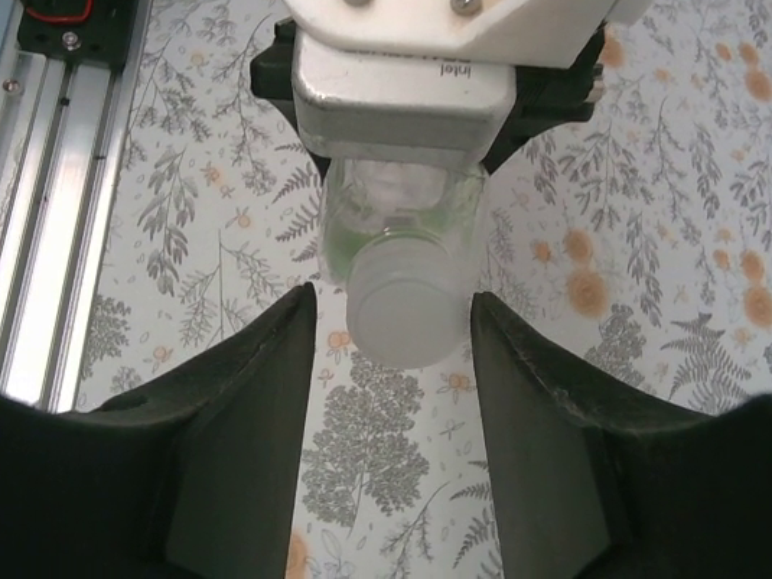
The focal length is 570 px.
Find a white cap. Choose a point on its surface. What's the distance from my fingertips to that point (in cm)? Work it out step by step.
Where the fingertips would meet: at (392, 303), depth ≈ 14.9 cm
White cap: at (407, 303), depth ≈ 14.5 cm
Forward = object depth − fingertip depth = 14.5 − 14.9 = -0.4 cm
Right of the fingertips ≈ 0.4 cm
Down from the fingertips ≈ 0.0 cm
Distance = √(forward² + right² + down²) = √((-0.4)² + 0.4² + 0.0²) = 0.6 cm
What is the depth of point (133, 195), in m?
0.398
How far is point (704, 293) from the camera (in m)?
0.528
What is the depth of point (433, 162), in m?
0.125
